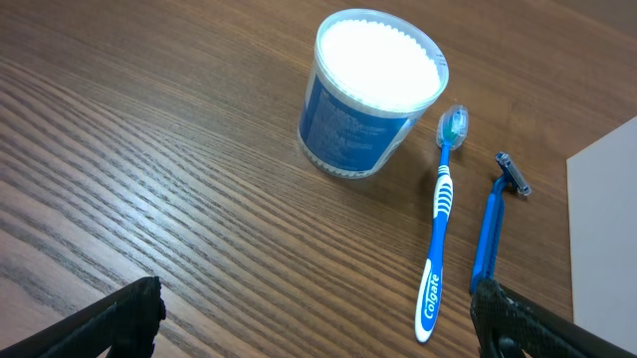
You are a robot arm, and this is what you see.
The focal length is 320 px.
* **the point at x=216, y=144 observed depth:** 23.0 centimetres
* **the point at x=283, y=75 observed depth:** 28.0 centimetres
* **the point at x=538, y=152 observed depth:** 29.9 centimetres
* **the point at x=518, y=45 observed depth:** 39.1 centimetres
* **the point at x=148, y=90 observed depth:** 24.2 centimetres
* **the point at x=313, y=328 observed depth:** 18.2 centimetres
